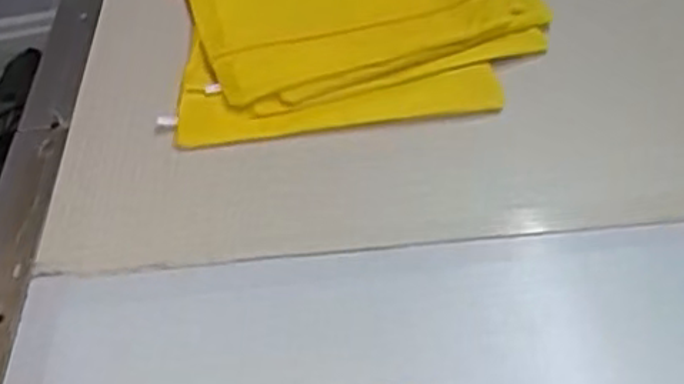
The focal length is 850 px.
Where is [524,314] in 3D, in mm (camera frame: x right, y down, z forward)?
(115, 77, 549)

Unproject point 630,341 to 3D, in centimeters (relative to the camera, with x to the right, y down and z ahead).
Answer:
(17.4, 9.0, 53.1)

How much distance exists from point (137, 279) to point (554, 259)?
28.6 centimetres

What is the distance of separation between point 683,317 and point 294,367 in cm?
24.1

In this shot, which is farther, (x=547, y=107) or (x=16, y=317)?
(x=547, y=107)

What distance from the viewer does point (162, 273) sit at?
58.9cm

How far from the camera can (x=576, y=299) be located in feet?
1.822

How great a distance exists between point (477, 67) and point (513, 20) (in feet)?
0.211

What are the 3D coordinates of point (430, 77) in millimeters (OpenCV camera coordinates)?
(76, -98, 730)

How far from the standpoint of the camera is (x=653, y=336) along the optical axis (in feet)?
1.747

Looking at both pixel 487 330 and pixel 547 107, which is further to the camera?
pixel 547 107

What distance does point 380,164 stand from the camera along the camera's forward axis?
666 millimetres

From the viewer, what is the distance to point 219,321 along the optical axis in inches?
21.99

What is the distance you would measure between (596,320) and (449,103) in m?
0.229

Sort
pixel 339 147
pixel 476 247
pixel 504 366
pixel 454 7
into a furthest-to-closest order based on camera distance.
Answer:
pixel 454 7 > pixel 339 147 > pixel 476 247 > pixel 504 366

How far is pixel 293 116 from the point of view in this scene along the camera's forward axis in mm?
696

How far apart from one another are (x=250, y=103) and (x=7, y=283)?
0.792 ft

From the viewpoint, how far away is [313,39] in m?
0.770

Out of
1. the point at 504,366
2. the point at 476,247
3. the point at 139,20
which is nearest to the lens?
the point at 504,366

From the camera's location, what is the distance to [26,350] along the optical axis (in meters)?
0.542

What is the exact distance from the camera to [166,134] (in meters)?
0.696

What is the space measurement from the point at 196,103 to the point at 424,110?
19.3 cm

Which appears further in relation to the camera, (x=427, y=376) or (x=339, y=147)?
(x=339, y=147)
